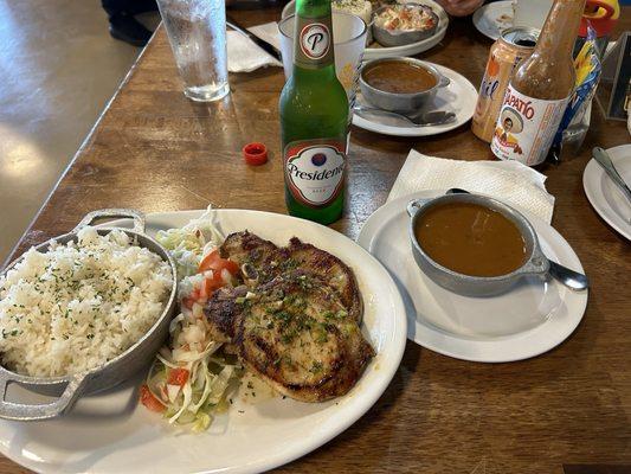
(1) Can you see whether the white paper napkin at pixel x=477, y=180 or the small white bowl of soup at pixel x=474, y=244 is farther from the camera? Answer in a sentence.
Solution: Of the two, the white paper napkin at pixel x=477, y=180 and the small white bowl of soup at pixel x=474, y=244, the farther is the white paper napkin.
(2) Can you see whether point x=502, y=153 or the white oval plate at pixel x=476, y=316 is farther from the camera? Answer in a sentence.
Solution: Of the two, point x=502, y=153 and the white oval plate at pixel x=476, y=316, the farther is point x=502, y=153.
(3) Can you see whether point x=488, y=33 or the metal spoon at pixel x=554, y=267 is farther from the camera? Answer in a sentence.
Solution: Of the two, point x=488, y=33 and the metal spoon at pixel x=554, y=267, the farther is point x=488, y=33.
